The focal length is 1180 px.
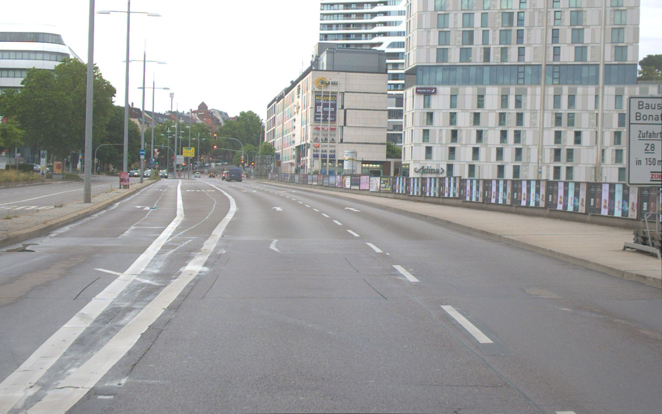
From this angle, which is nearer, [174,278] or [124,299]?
[124,299]

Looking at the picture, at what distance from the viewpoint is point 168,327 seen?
1142cm

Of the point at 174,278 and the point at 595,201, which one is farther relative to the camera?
the point at 595,201

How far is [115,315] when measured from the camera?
1216 cm

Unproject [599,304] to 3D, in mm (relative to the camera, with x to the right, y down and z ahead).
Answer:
(3142, 1176, 13714)

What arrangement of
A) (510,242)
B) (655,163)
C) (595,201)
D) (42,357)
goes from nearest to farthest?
(42,357), (655,163), (510,242), (595,201)

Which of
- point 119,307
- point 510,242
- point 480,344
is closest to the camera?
point 480,344

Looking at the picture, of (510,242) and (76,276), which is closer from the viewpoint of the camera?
(76,276)

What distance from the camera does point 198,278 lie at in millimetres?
16367

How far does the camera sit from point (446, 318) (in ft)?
40.5

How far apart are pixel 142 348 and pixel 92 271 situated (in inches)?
298

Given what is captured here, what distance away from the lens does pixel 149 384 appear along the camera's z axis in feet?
27.7

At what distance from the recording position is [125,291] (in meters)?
14.7

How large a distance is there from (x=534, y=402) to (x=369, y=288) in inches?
292

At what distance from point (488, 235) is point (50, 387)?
21.5 m

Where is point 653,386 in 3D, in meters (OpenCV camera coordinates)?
(2.35, 1.32, 8.53)

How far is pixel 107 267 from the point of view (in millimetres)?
18288

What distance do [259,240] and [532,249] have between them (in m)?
5.76

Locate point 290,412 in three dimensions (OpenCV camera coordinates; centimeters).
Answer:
(-25, 133, 754)

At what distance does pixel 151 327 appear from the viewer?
11.4 metres

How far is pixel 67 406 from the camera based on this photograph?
301 inches

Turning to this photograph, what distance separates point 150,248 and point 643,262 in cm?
906

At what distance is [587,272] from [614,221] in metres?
14.2
